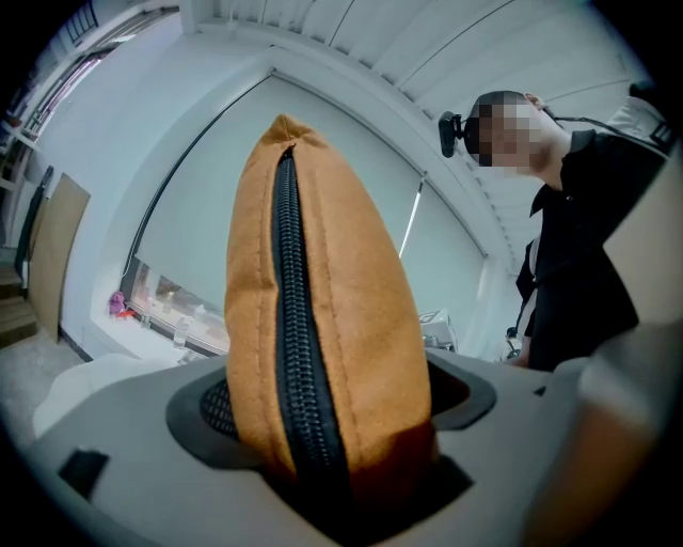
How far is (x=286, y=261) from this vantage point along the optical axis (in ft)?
0.256

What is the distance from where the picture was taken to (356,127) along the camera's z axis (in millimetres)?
1145

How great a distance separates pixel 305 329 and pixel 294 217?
59 millimetres

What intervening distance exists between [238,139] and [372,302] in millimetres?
1406

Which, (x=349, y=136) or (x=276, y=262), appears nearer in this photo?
(x=276, y=262)

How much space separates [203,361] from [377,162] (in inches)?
61.85

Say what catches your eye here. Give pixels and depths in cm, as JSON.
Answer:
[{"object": "cushion", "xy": [321, 322], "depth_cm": 6.9}]

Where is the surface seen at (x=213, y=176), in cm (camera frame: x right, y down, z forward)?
(-82.1, -61.2, 78.1)

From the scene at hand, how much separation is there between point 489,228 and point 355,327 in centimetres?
266.3

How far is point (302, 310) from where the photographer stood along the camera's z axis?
2.85 inches

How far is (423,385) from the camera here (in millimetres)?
70

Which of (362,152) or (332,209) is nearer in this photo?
(332,209)

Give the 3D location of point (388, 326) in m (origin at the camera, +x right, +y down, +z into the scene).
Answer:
(0.023, 0.026, 0.074)

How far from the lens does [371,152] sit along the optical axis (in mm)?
1201

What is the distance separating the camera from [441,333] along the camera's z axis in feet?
0.653

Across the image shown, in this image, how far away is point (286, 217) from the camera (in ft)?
0.274

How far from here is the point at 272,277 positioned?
7.2 centimetres

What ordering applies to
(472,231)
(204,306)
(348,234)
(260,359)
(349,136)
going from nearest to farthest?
(260,359)
(348,234)
(204,306)
(349,136)
(472,231)
